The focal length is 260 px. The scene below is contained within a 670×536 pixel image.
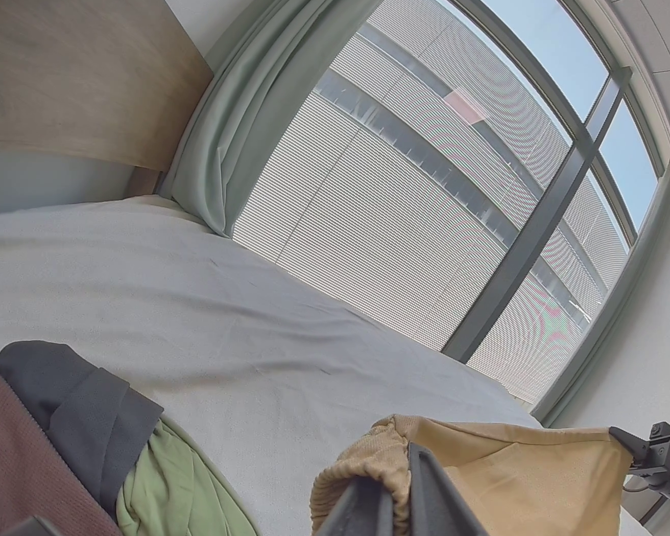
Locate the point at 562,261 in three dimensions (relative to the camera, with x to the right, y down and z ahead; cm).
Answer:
(138.6, -9.0, 126.5)

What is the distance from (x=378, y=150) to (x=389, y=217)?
0.29m

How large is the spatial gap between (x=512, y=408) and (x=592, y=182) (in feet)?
5.20

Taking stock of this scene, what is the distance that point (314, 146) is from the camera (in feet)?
3.49

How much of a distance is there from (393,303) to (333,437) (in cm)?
100.8

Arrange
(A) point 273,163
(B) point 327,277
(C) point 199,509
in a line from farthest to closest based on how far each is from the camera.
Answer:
(B) point 327,277, (A) point 273,163, (C) point 199,509

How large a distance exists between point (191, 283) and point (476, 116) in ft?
4.55

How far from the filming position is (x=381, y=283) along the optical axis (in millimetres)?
1245

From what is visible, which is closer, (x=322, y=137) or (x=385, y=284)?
(x=322, y=137)

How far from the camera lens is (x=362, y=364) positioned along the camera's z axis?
1.999ft

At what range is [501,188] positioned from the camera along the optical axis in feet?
4.04

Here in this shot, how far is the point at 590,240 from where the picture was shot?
4.186 ft

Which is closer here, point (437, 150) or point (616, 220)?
point (437, 150)

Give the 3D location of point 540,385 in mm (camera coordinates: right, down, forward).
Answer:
(1480, 835, 1429)

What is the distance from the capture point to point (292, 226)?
3.679 feet

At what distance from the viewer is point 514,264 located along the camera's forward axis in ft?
4.08

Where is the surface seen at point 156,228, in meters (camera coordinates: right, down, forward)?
(-0.461, -0.112, 0.644)

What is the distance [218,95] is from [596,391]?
2650mm

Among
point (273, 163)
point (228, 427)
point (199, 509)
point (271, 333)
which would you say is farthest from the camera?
point (273, 163)

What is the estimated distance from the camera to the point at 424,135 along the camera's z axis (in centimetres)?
111.6

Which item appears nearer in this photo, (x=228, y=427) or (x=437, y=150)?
(x=228, y=427)

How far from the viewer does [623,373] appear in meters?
1.03

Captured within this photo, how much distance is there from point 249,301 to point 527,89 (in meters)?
1.74
